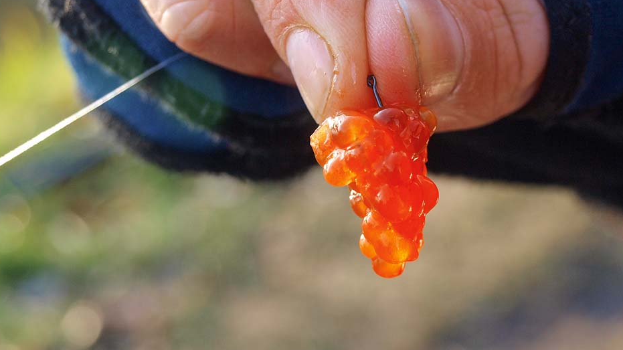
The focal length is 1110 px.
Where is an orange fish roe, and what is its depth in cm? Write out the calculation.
Pixel: (383, 177)
Endpoints: (367, 110), (401, 270)
Size in the image = sqrt((401 - 367)**2 + (270 - 110)**2) = 164 px
Real size ~ 2.3 cm
Depth = focal length * real size / size in the image = 1110 * 2.3 / 164 = 15.6 cm
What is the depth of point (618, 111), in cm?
19.1
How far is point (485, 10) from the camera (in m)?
0.16
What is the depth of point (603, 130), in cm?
19.6
